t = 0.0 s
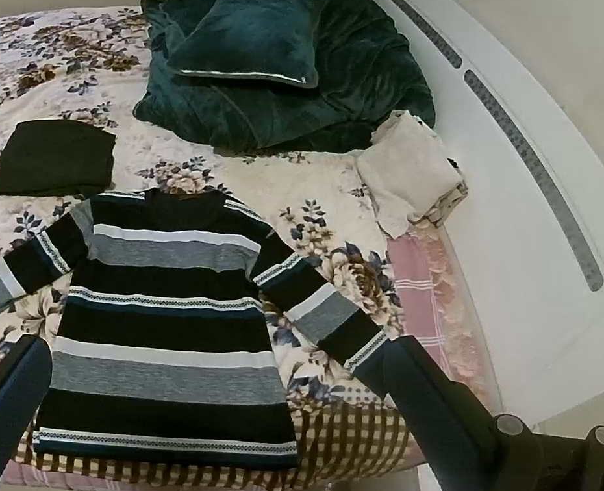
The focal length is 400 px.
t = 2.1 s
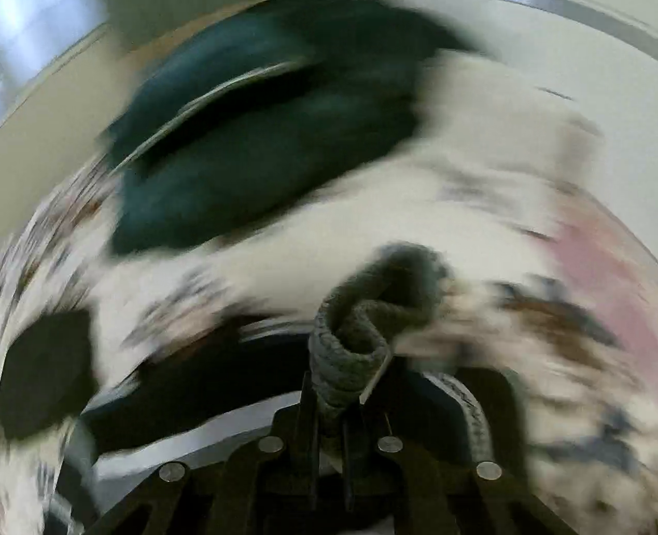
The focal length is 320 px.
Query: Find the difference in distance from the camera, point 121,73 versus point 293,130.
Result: 58.5 centimetres
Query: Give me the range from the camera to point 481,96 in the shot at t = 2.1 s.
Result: 39.1 centimetres
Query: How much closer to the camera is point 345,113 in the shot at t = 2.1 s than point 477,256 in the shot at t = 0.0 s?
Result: 53.1 centimetres
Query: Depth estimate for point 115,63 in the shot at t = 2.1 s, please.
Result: 87.8 centimetres
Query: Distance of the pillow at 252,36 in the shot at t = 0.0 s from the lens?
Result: 91.3 centimetres
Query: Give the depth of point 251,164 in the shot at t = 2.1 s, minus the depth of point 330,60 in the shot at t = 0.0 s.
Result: -66.1 centimetres
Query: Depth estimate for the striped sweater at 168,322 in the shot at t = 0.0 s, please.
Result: 69.4 centimetres
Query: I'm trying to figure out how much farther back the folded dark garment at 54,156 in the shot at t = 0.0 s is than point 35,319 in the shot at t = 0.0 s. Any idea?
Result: 19.2 centimetres
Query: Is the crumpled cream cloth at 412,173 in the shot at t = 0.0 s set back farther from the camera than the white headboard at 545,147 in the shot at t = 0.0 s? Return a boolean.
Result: True
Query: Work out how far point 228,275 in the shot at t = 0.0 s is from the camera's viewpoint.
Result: 79.3 centimetres
